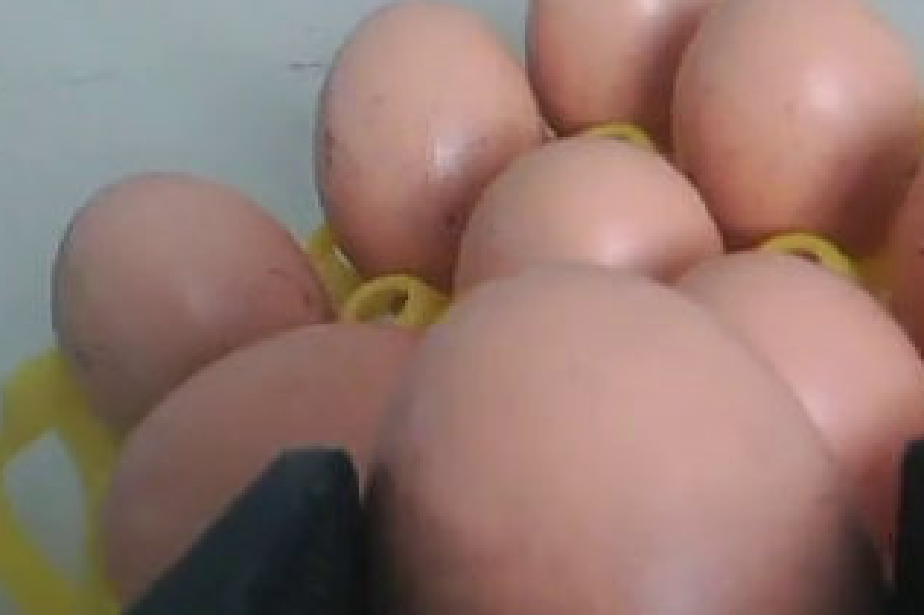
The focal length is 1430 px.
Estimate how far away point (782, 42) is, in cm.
22.1
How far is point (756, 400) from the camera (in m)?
0.113
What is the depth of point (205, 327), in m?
0.225
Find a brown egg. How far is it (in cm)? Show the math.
Pixel: (176, 272)
Edge pixels: (58, 342), (274, 221)
Span in the image = sqrt((274 - 58)^2 + (342 - 221)^2) = 248 px
Real span ≈ 3.8 cm
Distance from the camera = focal length * real span / span in the image = 1430 * 3.8 / 248 = 21.9 cm
